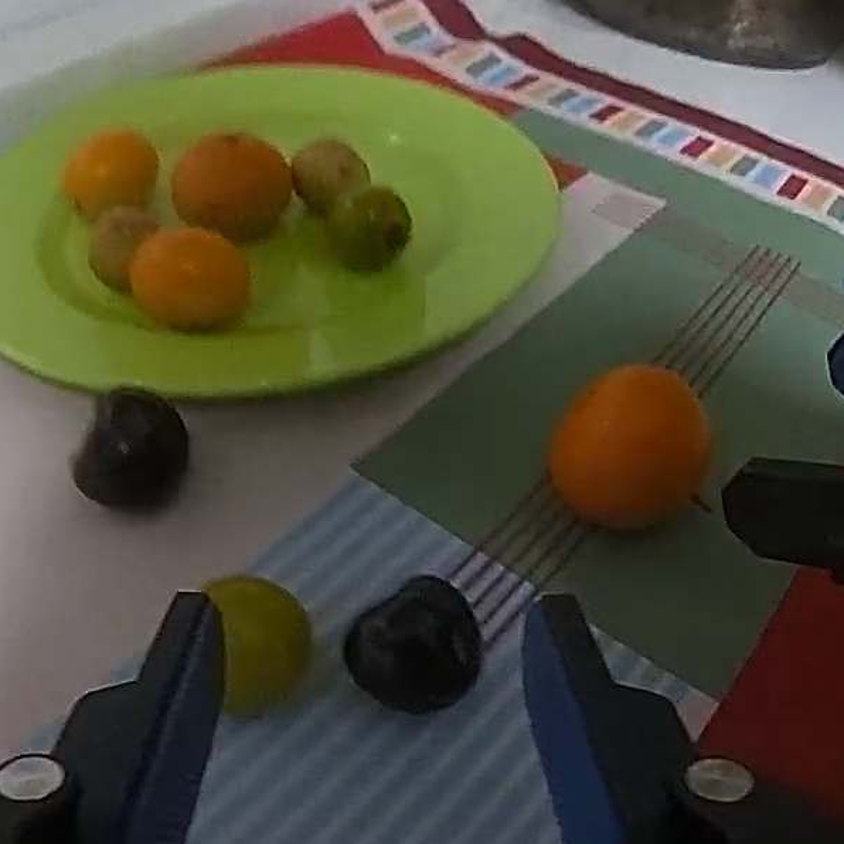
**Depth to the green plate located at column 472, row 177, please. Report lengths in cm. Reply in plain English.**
The camera sees the green plate located at column 472, row 177 at a depth of 31.2 cm.

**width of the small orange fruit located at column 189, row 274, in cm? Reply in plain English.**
From the image, the width of the small orange fruit located at column 189, row 274 is estimated at 3.5 cm.

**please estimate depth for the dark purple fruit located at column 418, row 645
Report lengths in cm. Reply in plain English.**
The dark purple fruit located at column 418, row 645 lies at roughly 16.3 cm from the camera.

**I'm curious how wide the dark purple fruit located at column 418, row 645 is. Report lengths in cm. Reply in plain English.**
Measured across, the dark purple fruit located at column 418, row 645 comes to 2.7 cm.

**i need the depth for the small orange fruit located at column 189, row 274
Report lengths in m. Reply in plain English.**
The range from the camera to the small orange fruit located at column 189, row 274 is 0.243 m.

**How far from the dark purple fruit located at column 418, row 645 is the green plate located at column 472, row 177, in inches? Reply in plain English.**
The straight-line distance between the green plate located at column 472, row 177 and the dark purple fruit located at column 418, row 645 is 7.8 in.

